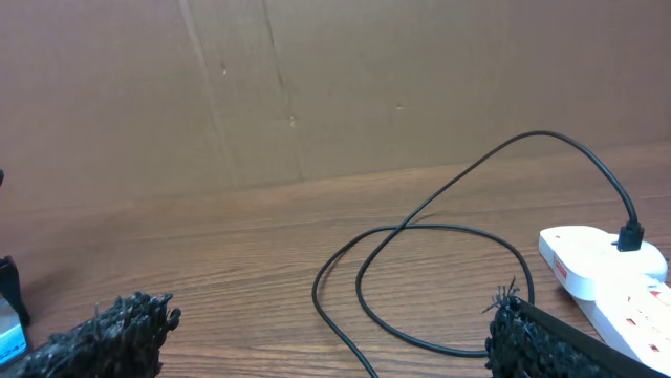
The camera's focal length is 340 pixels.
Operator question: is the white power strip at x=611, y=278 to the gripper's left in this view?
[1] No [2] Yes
1
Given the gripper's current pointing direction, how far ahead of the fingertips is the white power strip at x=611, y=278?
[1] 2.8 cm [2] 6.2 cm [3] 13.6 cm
3
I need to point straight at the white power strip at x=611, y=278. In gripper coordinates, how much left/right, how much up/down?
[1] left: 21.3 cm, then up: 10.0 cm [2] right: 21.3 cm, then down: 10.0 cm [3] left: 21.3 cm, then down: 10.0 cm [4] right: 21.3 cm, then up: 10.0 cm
2
